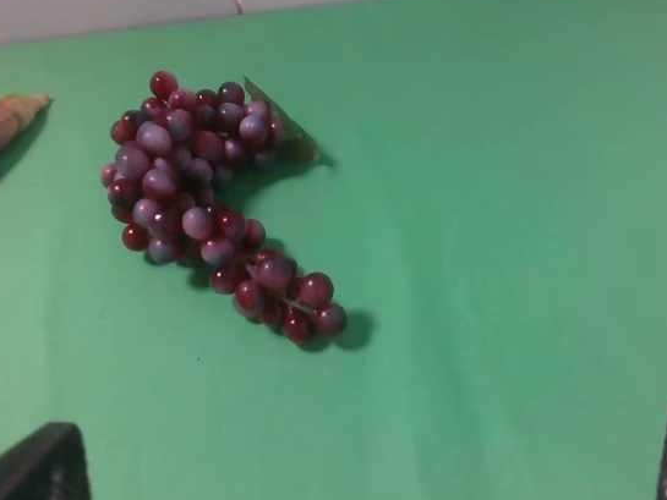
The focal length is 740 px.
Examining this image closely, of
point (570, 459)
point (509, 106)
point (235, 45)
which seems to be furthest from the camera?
point (235, 45)

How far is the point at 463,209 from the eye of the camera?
480 millimetres

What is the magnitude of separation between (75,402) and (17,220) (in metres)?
0.160

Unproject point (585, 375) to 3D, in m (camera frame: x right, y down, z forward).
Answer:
(0.134, 0.067, 0.395)

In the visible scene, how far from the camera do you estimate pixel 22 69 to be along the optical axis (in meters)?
0.627

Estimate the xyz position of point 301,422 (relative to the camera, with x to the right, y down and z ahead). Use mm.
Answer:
(-17, 91, 393)

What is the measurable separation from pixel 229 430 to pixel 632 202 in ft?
0.933

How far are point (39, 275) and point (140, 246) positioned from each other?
0.228ft

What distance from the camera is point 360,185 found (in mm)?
503

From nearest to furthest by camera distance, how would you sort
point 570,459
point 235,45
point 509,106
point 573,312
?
point 570,459 < point 573,312 < point 509,106 < point 235,45

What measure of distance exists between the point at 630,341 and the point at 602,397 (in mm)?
40

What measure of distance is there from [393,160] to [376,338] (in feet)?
0.482

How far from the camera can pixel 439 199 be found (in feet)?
1.598

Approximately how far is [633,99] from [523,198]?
0.421 feet

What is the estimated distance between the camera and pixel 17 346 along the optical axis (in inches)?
17.48

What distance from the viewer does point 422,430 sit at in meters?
0.383

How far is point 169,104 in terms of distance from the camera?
0.477m

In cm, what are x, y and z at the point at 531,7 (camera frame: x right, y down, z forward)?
(16.3, -19.9, 61.8)

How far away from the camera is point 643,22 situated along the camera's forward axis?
592mm

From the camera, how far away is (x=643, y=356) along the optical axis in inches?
15.73

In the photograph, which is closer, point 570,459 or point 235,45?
point 570,459

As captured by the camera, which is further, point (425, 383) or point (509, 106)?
point (509, 106)

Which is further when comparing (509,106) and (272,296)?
(509,106)
